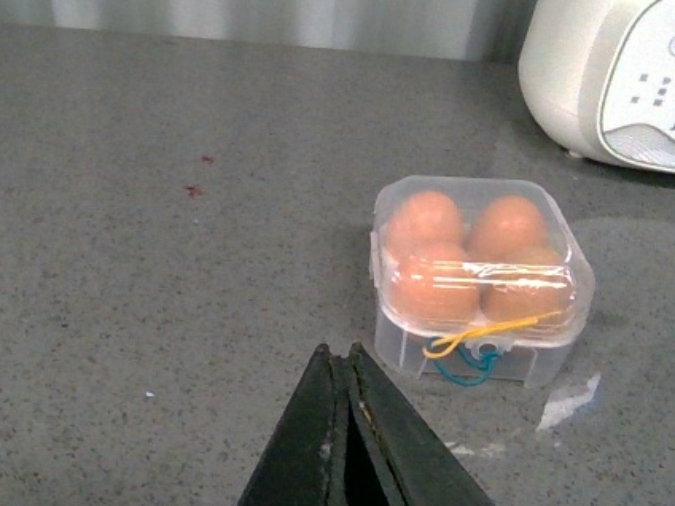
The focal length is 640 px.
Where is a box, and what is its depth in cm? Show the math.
Position in the image: (484, 280)
Opposite edges: (373, 278), (593, 284)
Apparent size = √((593 − 373)² + (284 − 278)²) = 220 px
Physical size ≈ 10.2 cm
Depth = focal length × physical size ÷ apparent size = 640 × 10.2 ÷ 220 = 29.7 cm
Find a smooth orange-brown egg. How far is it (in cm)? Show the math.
Position in the image: (427, 217)
Opposite edges: (385, 231), (460, 213)
Apparent size = √((460 − 385)² + (231 − 213)²) = 77 px
Physical size ≈ 4.2 cm
Depth = focal length × physical size ÷ apparent size = 640 × 4.2 ÷ 77 = 34.9 cm
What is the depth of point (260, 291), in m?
0.367
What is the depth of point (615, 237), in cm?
43.6
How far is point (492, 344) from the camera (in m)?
0.300
